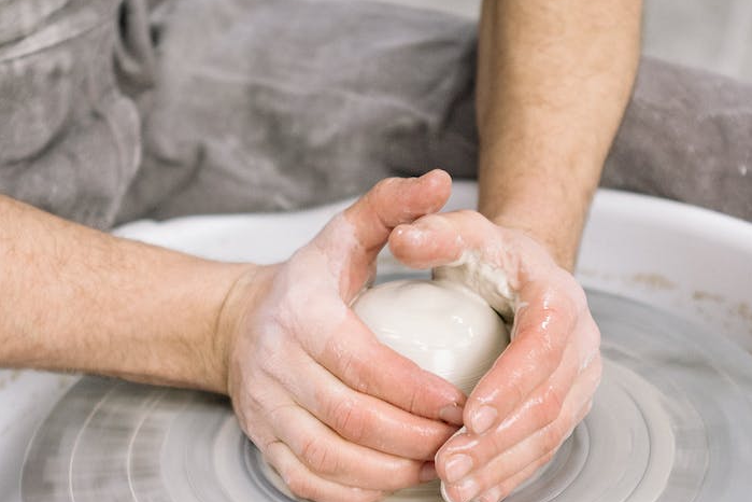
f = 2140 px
Operator: The white lump of clay is how far from the camera?
1. 575 mm
2. 966 mm
Robot: 2.
